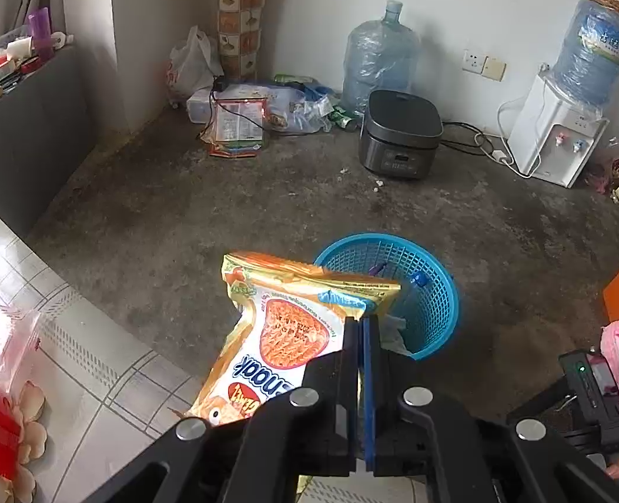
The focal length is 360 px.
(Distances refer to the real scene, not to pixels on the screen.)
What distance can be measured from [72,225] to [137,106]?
1.714 ft

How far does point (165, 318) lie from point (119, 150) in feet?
2.370

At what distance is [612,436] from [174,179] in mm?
1153

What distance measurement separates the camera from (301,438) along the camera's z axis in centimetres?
7.5

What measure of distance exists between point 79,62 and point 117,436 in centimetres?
131.9

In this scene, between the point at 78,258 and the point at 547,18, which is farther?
the point at 547,18

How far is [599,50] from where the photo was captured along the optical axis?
0.773 meters

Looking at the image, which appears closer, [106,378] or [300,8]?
[106,378]

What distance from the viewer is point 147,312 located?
763 mm

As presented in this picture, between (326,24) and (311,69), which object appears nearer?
(326,24)

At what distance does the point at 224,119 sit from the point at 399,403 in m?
1.221

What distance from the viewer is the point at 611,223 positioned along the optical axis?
3.586 feet

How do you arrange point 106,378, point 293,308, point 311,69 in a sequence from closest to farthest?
point 293,308 → point 106,378 → point 311,69

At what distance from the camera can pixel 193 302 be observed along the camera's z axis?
789mm

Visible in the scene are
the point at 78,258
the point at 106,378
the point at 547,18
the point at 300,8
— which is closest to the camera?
the point at 106,378

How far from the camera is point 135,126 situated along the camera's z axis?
119.5 cm

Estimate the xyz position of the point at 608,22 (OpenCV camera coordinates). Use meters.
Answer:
(0.939, -0.756, 0.682)

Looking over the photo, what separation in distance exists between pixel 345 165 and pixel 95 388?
3.437 ft

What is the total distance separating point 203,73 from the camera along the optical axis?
4.058 ft

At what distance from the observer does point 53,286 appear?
0.247 metres

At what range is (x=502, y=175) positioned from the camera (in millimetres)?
1201

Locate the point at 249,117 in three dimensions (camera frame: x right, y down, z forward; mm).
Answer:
(-215, -452, 1169)

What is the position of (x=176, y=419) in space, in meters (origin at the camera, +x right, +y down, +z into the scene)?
(-0.084, 0.101, 0.193)
